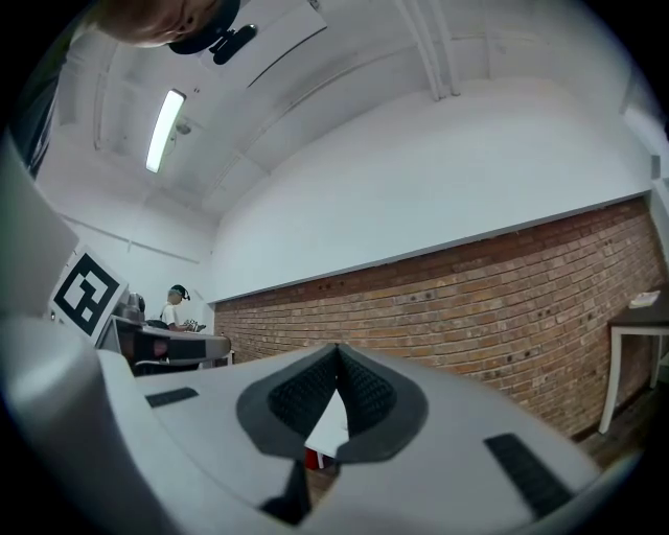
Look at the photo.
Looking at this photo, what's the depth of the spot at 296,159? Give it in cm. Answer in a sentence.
From the lens, the spot at 296,159 is about 175.4 centimeters away.
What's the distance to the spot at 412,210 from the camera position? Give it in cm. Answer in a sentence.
The camera is separated from the spot at 412,210 by 82.7 centimeters.
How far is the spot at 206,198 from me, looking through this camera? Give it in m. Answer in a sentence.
The range from the camera to the spot at 206,198 is 2.394 meters.
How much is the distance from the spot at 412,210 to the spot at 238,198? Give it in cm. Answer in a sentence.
The 3D distance between the spot at 412,210 and the spot at 238,198 comes to 293.9 centimeters.
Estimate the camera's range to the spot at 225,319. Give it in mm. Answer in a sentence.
From where the picture was taken, the spot at 225,319 is about 2028 millimeters away.
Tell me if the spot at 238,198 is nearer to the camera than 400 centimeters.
Yep.
